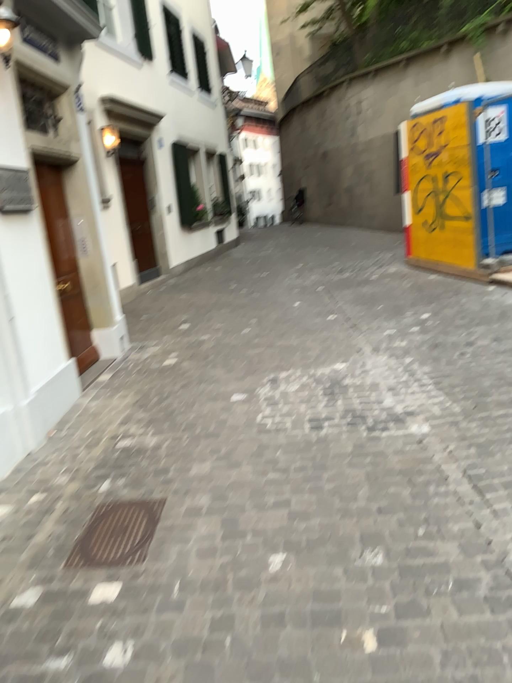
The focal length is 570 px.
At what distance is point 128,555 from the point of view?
8.13ft

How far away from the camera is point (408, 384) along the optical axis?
4.18 meters

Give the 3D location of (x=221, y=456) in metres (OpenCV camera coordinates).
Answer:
(-0.21, 0.68, 3.30)

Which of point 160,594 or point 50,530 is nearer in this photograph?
point 160,594

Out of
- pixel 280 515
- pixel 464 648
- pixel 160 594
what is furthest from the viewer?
pixel 280 515

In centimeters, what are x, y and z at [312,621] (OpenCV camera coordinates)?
(19, 99, 199)

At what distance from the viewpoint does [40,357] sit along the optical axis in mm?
3934

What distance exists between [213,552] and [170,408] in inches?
69.9

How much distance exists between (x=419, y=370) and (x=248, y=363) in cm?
144

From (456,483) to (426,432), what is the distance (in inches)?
23.4

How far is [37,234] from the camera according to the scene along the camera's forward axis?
3.96 meters

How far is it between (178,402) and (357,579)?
2.27 meters

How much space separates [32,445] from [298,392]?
6.11ft

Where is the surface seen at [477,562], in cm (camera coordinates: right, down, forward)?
(86, 87, 222)

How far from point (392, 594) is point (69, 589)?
1.27 m

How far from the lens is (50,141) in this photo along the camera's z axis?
4660 millimetres

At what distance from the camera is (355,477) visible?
9.59 ft

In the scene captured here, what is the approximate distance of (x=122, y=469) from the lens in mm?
3252

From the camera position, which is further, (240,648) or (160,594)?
(160,594)

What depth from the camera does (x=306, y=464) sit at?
10.2 ft

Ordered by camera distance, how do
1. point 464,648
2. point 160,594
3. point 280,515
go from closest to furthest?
point 464,648, point 160,594, point 280,515

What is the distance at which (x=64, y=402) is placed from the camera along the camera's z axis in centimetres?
423
